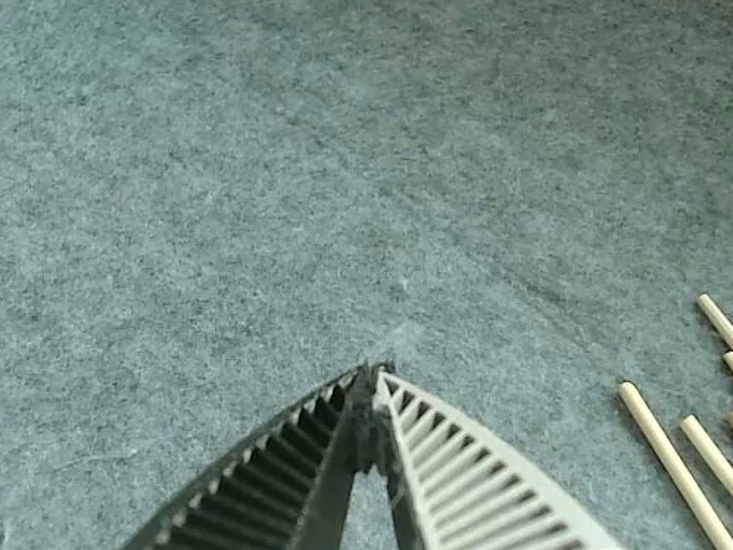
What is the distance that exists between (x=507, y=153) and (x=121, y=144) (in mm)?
165

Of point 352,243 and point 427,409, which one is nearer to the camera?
point 427,409

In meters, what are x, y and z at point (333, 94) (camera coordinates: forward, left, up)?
(0.304, 0.015, 0.082)

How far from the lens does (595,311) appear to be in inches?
9.67

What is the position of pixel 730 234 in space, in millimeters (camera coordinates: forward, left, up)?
(262, -145, 16)

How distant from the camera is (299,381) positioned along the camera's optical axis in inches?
9.22

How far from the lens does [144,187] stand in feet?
0.913

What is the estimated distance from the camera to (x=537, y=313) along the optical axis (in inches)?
9.66

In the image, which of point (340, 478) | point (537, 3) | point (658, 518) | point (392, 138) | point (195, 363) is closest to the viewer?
point (340, 478)

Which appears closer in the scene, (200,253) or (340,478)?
(340,478)

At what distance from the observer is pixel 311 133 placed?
0.960 ft

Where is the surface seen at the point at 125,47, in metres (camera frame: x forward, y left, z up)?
(0.321, 0.113, 0.107)

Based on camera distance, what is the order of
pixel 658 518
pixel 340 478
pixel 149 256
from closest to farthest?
pixel 340 478, pixel 658 518, pixel 149 256

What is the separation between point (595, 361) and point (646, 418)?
26mm

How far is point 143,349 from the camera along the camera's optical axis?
242 mm

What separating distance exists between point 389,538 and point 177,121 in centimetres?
19.7

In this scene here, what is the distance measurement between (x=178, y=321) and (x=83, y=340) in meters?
0.034

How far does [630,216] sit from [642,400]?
3.14 inches

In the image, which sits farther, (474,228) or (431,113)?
(431,113)

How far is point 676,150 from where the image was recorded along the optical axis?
0.933ft

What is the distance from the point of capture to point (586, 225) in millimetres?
265

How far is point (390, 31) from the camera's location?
325 millimetres

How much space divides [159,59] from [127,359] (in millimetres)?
152
